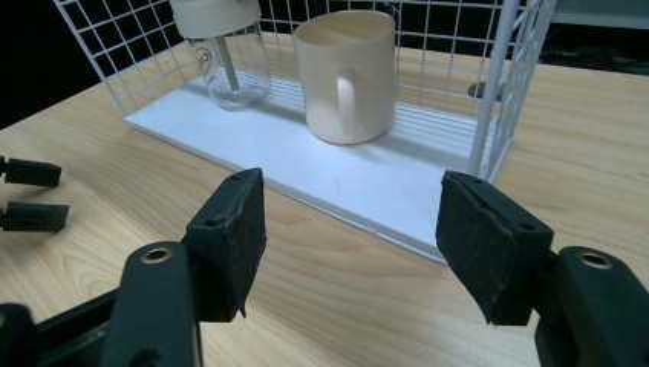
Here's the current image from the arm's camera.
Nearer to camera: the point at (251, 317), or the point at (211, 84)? Going with the point at (251, 317).
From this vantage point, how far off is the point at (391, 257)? The depth is 229 mm.
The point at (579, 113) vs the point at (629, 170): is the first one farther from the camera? yes
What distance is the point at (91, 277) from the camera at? 250 mm or so.
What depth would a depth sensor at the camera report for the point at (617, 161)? 267 mm or so.
